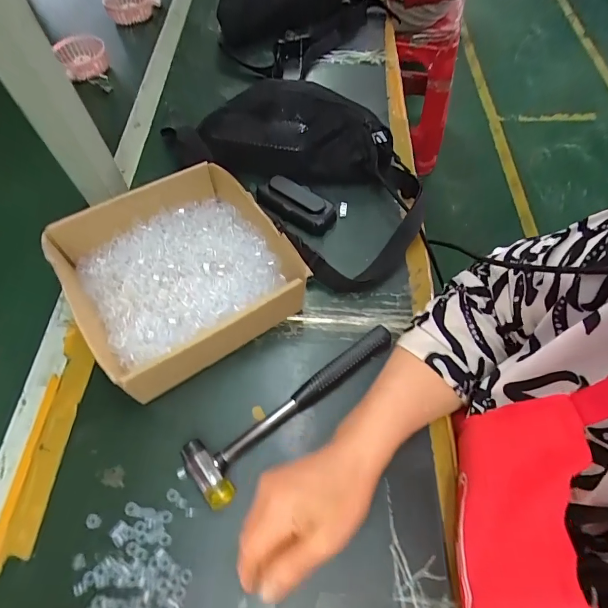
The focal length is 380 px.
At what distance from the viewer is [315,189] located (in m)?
0.506

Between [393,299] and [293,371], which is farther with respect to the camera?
[393,299]

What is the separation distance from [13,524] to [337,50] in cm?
77.1

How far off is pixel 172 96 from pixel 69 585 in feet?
1.979

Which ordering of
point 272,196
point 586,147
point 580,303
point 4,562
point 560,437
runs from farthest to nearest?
1. point 586,147
2. point 272,196
3. point 4,562
4. point 580,303
5. point 560,437

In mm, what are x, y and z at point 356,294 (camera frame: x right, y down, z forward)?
(62, -11, 454)

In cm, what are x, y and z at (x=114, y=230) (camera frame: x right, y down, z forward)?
(-21.9, -8.5, 44.0)

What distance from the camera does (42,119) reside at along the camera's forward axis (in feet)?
1.240

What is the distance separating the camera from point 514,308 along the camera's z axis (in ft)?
1.096

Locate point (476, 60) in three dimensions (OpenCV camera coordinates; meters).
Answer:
(0.696, -0.981, 1.539)

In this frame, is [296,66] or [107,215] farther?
[296,66]

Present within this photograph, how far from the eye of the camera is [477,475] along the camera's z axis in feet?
0.999

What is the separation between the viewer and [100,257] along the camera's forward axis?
44.2cm

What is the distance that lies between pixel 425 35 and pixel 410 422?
1168 mm

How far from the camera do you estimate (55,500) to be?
338 mm

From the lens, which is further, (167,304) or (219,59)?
(219,59)

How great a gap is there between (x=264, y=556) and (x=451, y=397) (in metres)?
0.204

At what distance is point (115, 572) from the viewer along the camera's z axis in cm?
31.4

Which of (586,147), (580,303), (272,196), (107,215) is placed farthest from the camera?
(586,147)

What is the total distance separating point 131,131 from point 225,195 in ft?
0.718

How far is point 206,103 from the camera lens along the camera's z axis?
0.564m

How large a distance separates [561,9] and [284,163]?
86.12 inches

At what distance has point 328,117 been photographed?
489 mm
